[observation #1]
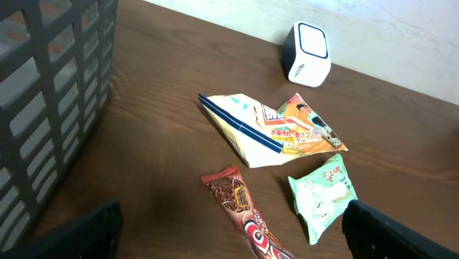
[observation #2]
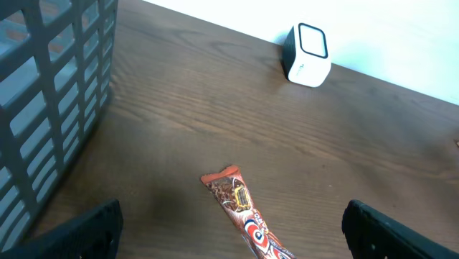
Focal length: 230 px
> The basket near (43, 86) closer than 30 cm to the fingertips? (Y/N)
Y
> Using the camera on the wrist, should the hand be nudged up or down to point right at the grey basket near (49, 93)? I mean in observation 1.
Up
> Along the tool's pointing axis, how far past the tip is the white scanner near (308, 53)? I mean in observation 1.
About 42.1 cm
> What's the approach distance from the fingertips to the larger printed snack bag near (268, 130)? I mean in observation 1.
About 20.4 cm
